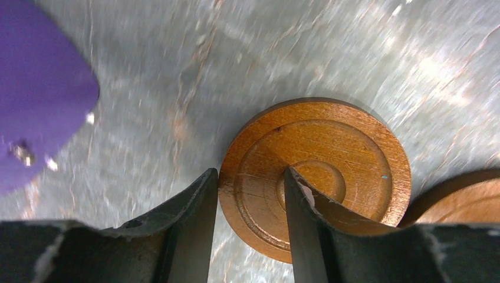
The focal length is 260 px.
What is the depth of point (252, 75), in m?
0.137
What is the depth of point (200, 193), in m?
0.104
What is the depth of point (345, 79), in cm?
13.3
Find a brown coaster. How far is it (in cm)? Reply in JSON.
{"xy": [316, 135], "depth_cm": 13.8}
